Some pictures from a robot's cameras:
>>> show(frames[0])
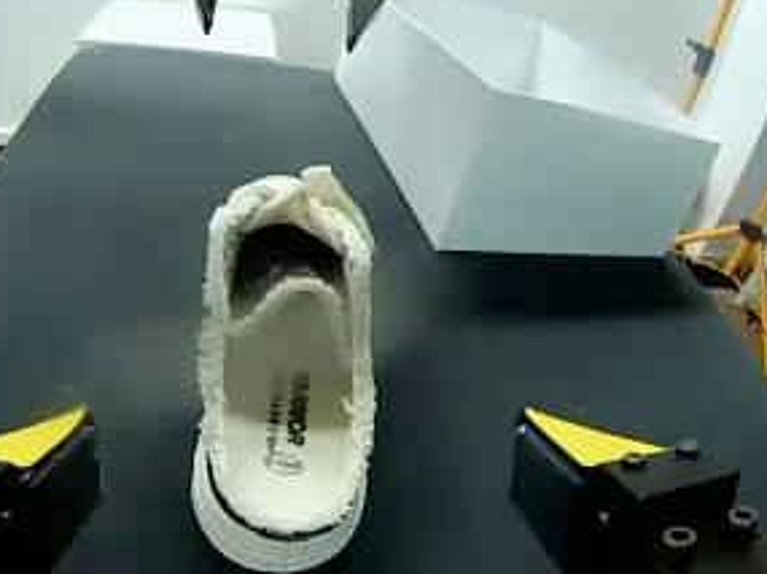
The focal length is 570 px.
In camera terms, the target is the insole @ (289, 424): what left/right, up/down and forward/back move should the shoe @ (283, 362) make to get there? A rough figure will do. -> Right: 0.00 meters, down: 0.02 meters, back: 0.02 meters
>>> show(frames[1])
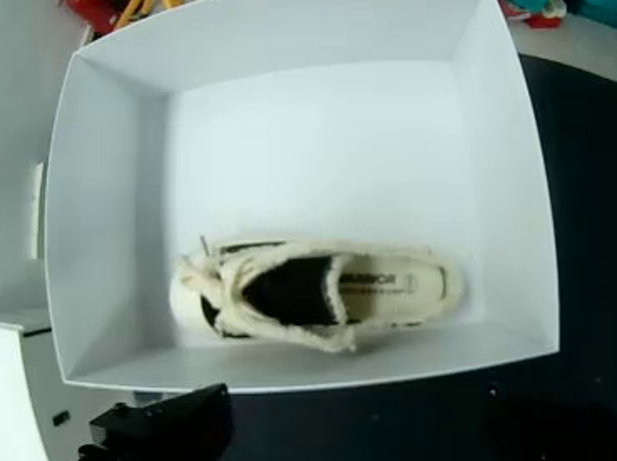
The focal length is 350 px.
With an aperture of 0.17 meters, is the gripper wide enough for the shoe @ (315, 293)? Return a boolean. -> True
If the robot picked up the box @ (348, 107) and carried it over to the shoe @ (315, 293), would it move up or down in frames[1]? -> Down
